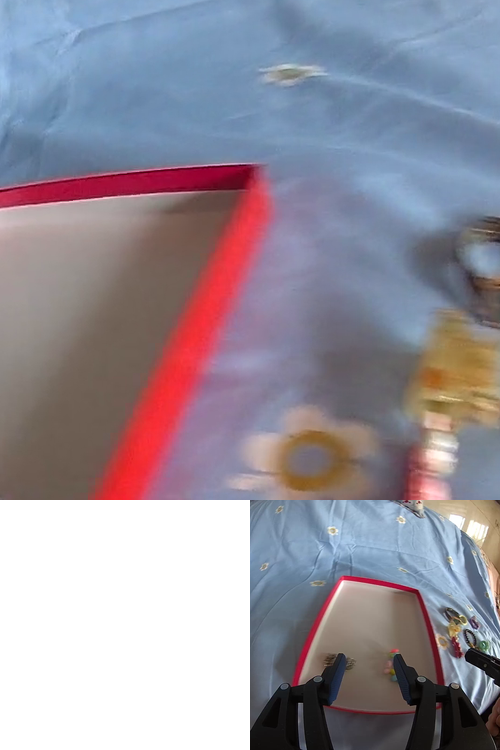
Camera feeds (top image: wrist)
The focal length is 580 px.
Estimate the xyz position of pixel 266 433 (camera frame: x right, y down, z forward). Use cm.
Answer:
(0.7, 6.5, 19.9)

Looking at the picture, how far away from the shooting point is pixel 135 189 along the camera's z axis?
32.6 centimetres

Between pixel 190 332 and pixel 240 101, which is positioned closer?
pixel 190 332

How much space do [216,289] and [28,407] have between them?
0.097 m

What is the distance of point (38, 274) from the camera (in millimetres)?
309

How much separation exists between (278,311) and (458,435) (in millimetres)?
96

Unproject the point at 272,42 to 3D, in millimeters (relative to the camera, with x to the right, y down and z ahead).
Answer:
(27, -171, 458)

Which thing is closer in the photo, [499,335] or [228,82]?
[499,335]

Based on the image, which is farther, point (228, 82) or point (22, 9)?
point (22, 9)

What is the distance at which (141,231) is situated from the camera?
315 mm

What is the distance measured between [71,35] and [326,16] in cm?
23.4

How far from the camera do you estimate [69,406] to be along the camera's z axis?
0.734 feet

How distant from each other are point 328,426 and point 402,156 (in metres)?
0.168

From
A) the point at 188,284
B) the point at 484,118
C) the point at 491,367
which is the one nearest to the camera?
the point at 491,367

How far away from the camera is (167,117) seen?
408 mm

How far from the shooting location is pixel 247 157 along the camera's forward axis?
0.327 m

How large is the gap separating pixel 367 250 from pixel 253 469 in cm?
12.1

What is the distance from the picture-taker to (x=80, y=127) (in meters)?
0.430

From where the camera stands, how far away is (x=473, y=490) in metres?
0.166

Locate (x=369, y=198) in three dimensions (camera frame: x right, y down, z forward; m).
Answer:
(0.062, -0.027, 0.290)

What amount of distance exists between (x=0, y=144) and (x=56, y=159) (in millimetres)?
115

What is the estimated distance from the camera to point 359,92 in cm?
37.2

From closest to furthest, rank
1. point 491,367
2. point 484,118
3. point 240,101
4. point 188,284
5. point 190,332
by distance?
point 491,367
point 190,332
point 188,284
point 484,118
point 240,101
